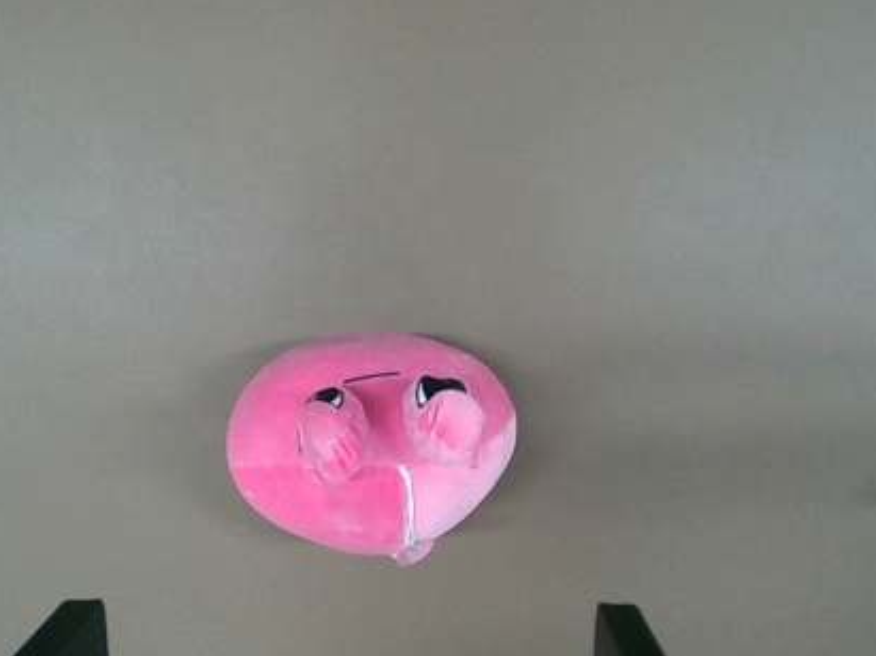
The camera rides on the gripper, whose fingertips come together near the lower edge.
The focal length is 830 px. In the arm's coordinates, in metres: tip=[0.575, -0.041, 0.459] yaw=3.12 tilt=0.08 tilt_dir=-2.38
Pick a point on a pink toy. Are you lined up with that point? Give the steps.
Pink toy: at (365, 439)
Going straight down, the gripper lands at: (355, 443)
Offset right in the picture: about 0.005 m
Offset up in the picture: about 0.000 m
Picture right, in the arm's axes = (cos(yaw), sin(yaw)) = (cos(3.12), sin(3.12)) = (-1.000, 0.022)
Picture up, in the arm's axes = (-sin(yaw), cos(yaw)) = (-0.022, -1.000)
Move = offset right * picture right + offset up * picture up = 0.005 * (-1.000, 0.022) + 0.000 * (-0.022, -1.000) = (-0.005, 0.000) m
New position = tip + move = (0.575, -0.041) + (-0.005, 0.000) = (0.570, -0.041) m
Distance to move = sqrt((-0.005)^2 + 0.000^2) = 0.005 m
Lined up (within 0.02 m)? 0.005 < 0.02, so yes
